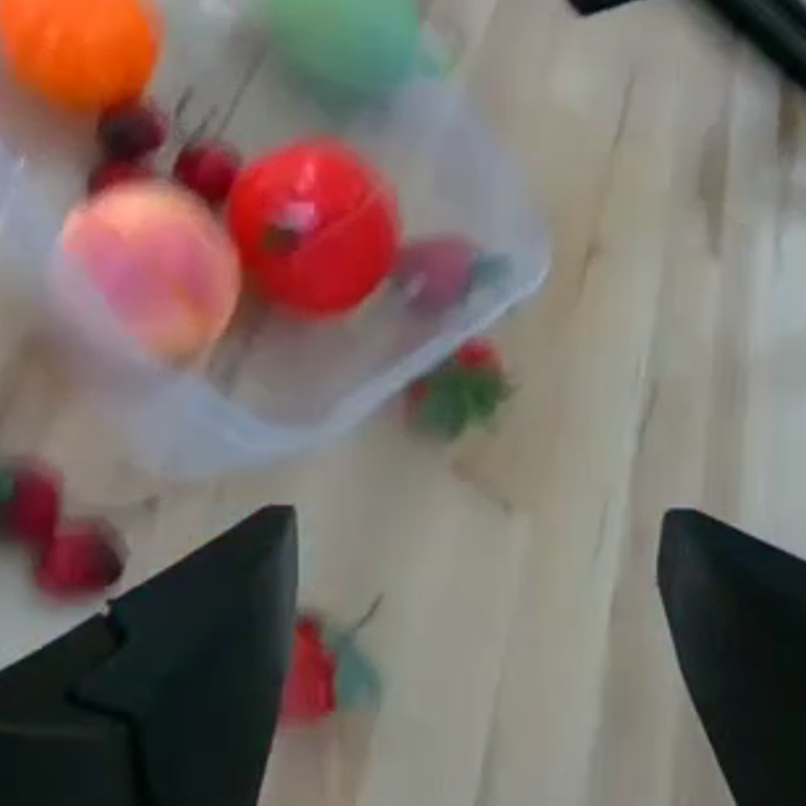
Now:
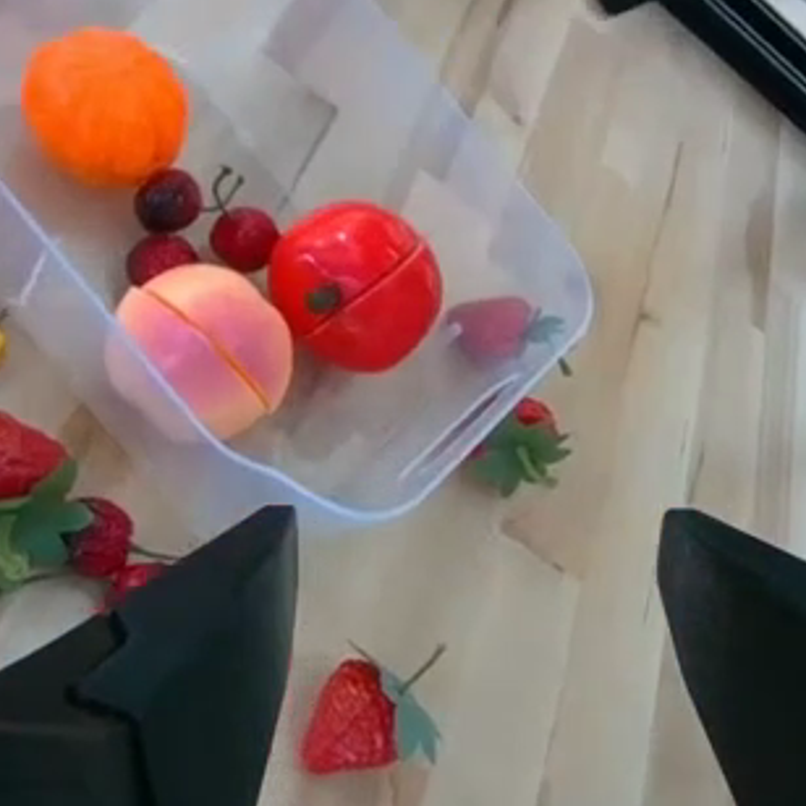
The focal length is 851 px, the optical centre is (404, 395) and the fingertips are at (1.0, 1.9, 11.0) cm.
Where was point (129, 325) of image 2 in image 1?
[74, 254]
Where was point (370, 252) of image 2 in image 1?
[329, 195]
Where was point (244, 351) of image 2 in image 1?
[191, 284]
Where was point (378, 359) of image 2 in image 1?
[329, 302]
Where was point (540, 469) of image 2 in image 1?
[488, 408]
